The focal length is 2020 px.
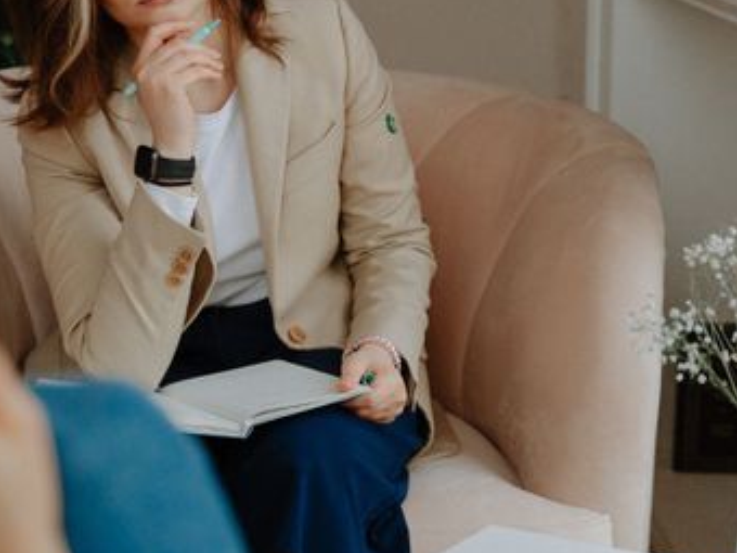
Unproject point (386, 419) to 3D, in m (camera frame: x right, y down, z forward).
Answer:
(0.02, 0.16, 2.28)

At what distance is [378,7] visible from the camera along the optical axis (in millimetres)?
6404

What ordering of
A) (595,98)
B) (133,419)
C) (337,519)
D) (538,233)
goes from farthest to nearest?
(595,98) > (538,233) > (337,519) > (133,419)

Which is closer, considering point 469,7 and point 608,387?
point 608,387

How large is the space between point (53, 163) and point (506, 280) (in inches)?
22.4

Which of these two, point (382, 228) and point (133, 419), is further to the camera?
point (382, 228)

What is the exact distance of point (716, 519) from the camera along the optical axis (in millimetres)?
3235

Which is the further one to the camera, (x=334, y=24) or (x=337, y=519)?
(x=334, y=24)

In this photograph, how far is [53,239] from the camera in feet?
7.83

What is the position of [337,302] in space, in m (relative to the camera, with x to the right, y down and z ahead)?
(-0.04, 0.03, 2.48)

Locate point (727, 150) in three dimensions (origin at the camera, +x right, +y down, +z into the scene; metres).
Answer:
(0.62, -0.22, 3.46)

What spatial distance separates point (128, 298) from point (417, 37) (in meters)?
4.26

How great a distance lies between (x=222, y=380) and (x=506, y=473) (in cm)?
36

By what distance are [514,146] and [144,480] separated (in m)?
1.81

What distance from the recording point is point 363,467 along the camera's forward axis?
215 centimetres

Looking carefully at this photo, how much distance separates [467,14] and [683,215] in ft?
9.99

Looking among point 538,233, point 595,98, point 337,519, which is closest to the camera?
point 337,519

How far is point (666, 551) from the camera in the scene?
123 inches

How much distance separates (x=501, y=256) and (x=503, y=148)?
181 mm

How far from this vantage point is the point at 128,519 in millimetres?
870

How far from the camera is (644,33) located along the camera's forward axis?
3515 millimetres

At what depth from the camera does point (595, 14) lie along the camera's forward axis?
3.75 meters

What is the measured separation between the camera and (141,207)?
2.25 meters
